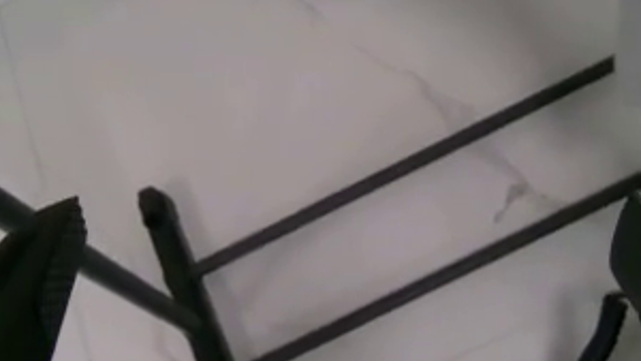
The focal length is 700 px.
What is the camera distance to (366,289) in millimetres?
796

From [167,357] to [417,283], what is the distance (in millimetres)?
307

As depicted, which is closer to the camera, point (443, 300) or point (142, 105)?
point (443, 300)

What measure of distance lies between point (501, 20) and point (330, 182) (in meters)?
0.30

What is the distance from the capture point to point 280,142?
90.1 centimetres

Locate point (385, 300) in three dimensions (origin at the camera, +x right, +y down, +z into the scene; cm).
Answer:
(7.3, 13.6, 78.6)

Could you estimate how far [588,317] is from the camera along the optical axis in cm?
73.9

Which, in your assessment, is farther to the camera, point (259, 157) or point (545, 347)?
point (259, 157)

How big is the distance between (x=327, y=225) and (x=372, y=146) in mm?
115

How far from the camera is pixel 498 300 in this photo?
765 millimetres

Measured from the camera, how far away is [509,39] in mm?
895

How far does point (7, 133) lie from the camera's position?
1002mm

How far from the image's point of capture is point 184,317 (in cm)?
73.7

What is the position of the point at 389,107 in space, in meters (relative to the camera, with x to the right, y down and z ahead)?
(0.086, -0.090, 0.888)

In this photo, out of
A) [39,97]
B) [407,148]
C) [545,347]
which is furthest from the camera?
[39,97]

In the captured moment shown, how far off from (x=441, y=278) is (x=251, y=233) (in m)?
0.24

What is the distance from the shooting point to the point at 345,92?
912 millimetres

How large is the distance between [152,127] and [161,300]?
1.111ft

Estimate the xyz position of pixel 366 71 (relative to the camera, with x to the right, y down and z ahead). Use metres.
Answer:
(0.058, -0.139, 0.919)

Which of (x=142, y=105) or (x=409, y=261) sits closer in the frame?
(x=409, y=261)

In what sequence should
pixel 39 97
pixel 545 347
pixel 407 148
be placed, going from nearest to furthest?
pixel 545 347
pixel 407 148
pixel 39 97

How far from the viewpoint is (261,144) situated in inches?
35.67

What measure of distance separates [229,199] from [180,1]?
342mm
